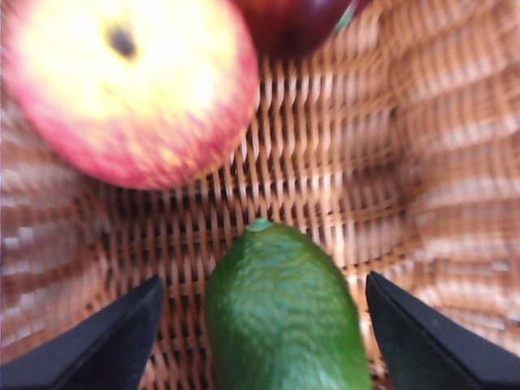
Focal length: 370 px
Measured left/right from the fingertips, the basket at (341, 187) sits 0.033 meters to the right.
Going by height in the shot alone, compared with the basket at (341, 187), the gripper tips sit lower.
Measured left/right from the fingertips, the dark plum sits 0.008 meters to the right.
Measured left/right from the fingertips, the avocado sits 0.003 meters to the right.
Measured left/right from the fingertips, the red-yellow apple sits 0.035 meters to the left.
